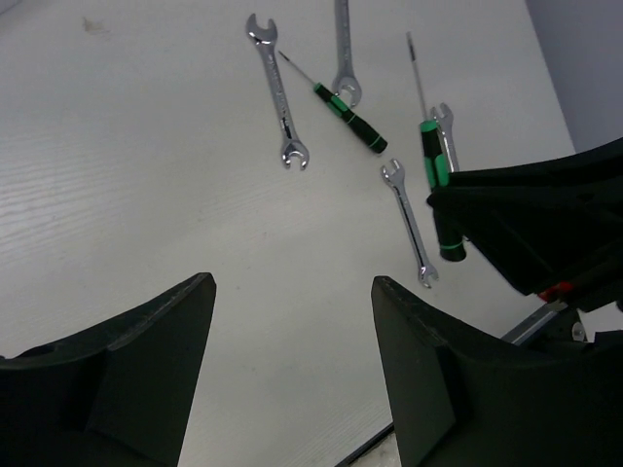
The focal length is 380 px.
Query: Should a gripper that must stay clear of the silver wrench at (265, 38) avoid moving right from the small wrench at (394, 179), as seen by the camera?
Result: no
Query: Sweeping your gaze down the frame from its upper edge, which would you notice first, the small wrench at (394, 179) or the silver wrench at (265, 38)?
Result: the silver wrench
